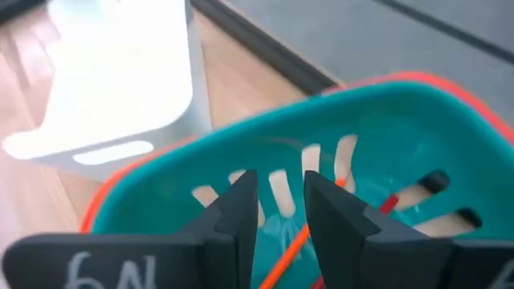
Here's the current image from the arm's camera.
How far would the fingers have to move in a straight line to touch the orange pencil at (294,245) (metres)?
Answer: 0.110
